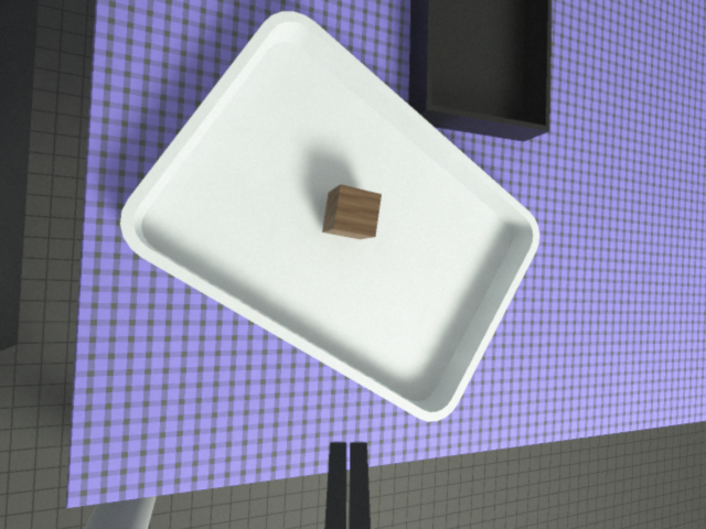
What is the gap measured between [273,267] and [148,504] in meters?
0.588

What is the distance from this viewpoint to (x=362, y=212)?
0.306 m

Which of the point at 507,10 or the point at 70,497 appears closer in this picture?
the point at 70,497

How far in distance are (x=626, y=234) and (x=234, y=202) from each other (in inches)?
18.04

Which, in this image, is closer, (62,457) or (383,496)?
(62,457)

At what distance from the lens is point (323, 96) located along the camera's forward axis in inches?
13.08

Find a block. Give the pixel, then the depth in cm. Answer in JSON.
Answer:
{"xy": [352, 213], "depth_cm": 30.3}

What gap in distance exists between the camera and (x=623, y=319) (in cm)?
46.3

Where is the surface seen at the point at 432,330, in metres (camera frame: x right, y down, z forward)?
(0.078, 0.064, 0.370)

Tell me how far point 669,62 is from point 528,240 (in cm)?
34.9

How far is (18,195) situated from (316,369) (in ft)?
2.677

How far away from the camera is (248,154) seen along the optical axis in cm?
31.1

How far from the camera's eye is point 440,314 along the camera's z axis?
373 mm

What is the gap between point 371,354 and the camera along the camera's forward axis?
13.72 inches

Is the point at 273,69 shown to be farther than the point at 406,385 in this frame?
No

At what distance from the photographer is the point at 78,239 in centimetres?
83.5

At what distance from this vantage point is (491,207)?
0.389 meters

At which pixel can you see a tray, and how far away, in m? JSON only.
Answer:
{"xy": [273, 206], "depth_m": 0.318}

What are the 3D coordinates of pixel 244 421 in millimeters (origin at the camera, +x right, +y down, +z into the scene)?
(-90, 131, 314)
